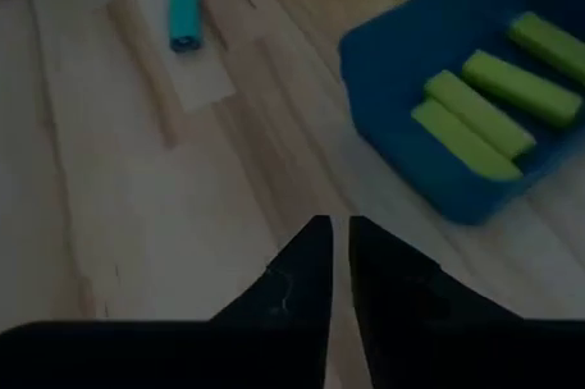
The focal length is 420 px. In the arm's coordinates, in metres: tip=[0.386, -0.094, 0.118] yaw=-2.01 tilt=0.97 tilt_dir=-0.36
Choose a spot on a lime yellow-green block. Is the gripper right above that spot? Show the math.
Lime yellow-green block: pixel (572, 56)
Going straight down, the gripper lands at: (351, 337)
Gap right in the image ≈ 0.161 m
Gap up in the image ≈ 0.172 m
Image right, in the arm's axes = (cos(yaw), sin(yaw)) = (cos(-2.01), sin(-2.01)) = (-0.425, -0.905)
Image up, in the arm's axes = (-sin(yaw), cos(yaw)) = (0.905, -0.425)
Move = gap right × image right + gap up × image up = 0.161 × (-0.425, -0.905) + 0.172 × (0.905, -0.425) = (0.087, -0.219) m
Target = tip + move = (0.386, -0.094) + (0.087, -0.219) = (0.473, -0.313) m
Length of the move = √(0.087² + (-0.219)²) = 0.236 m
Lined up (within 0.02 m)? 0.236 ≥ 0.02, so no
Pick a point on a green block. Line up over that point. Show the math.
Green block: pixel (507, 137)
Going straight down, the gripper lands at: (351, 337)
Gap right in the image ≈ 0.102 m
Gap up in the image ≈ 0.108 m
Image right, in the arm's axes = (cos(yaw), sin(yaw)) = (cos(-2.01), sin(-2.01)) = (-0.425, -0.905)
Image up, in the arm's axes = (-sin(yaw), cos(yaw)) = (0.905, -0.425)
Move = gap right × image right + gap up × image up = 0.102 × (-0.425, -0.905) + 0.108 × (0.905, -0.425) = (0.054, -0.138) m
Target = tip + move = (0.386, -0.094) + (0.054, -0.138) = (0.440, -0.232) m
Length of the move = √(0.054² + (-0.138)²) = 0.148 m
Already lined up (within 0.02 m)? 0.148 ≥ 0.02, so no
